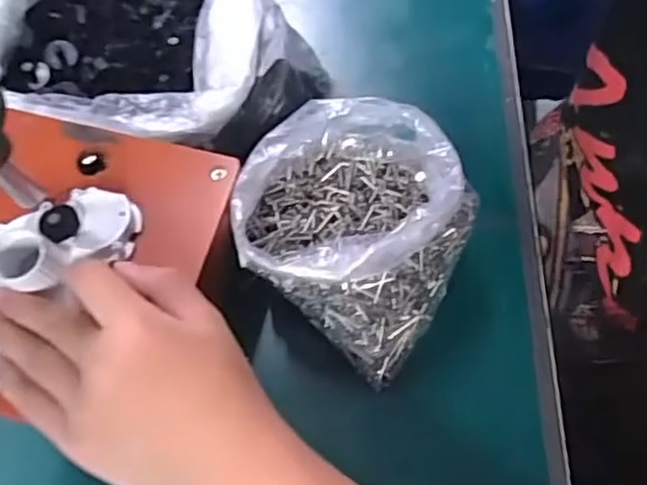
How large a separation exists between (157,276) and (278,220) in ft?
0.245

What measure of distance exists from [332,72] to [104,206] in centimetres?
17.8

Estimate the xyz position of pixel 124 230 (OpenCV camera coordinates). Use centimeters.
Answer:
(-9.8, -0.6, 34.1)

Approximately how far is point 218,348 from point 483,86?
250 mm

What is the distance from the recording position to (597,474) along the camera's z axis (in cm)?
27.9

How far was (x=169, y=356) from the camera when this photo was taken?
0.930 ft

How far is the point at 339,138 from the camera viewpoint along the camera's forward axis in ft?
1.201

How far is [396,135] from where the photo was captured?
1.158 feet

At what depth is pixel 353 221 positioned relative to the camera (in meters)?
0.355

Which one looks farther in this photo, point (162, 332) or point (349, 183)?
point (349, 183)

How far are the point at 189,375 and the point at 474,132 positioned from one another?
0.239 meters

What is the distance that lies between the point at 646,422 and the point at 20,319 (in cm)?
26.9

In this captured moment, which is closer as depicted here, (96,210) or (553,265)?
(96,210)

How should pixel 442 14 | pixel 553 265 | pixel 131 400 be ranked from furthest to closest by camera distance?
1. pixel 442 14
2. pixel 553 265
3. pixel 131 400

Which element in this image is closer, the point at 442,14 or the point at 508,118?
the point at 508,118

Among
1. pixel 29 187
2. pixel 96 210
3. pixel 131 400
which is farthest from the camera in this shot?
pixel 96 210

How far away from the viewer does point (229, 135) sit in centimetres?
41.7

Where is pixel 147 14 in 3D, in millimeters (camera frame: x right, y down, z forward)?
(-119, -155, 468)

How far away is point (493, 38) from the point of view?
44.9cm

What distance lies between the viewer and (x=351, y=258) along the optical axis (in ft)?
1.060

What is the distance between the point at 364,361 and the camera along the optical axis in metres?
0.367

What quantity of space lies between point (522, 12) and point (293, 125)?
0.507 metres

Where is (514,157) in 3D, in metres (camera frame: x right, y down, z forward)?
(0.119, -0.053, 0.416)
